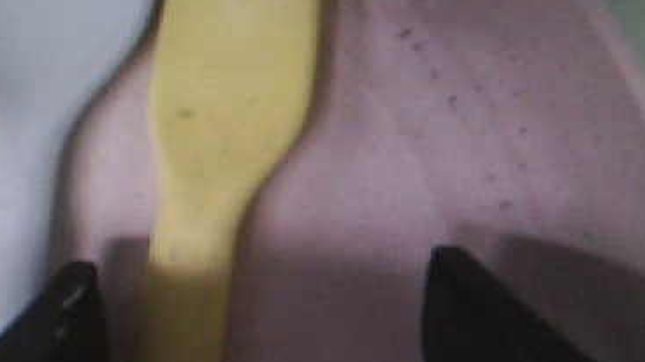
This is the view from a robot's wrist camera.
Need to move the gripper toward the plate located at (x=492, y=120) — which way sideways should it go?
Answer: right
quick one: does the plate located at (x=492, y=120) move right or left to get to the small yellow plastic fork located at (x=238, y=32)?
Answer: left
To place the small yellow plastic fork located at (x=238, y=32) at the plate located at (x=492, y=120), would a person move it down or up in the picture?
Answer: down
